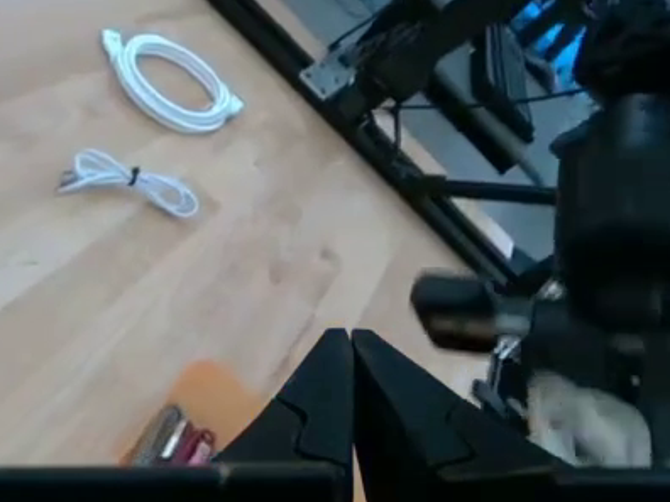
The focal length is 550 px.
For pixel (14, 186) versus pixel (230, 102), closer to the camera is pixel (14, 186).
Seen from the camera, the white coil located at (175, 81) lies at a depth of 612mm.
The vector from pixel (230, 102) to the white coil located at (175, 81) has a length of 67mm.
The distance from the camera to pixel (300, 262) is 588mm.
The depth of pixel (623, 377) is 222mm.
Between pixel (559, 315) and pixel (320, 272), the greater distance from the camera belongs to pixel (320, 272).
From the lens, pixel (320, 325) is about 557mm away.
Going straight from pixel (320, 325) to pixel (623, 377) covers 360mm.
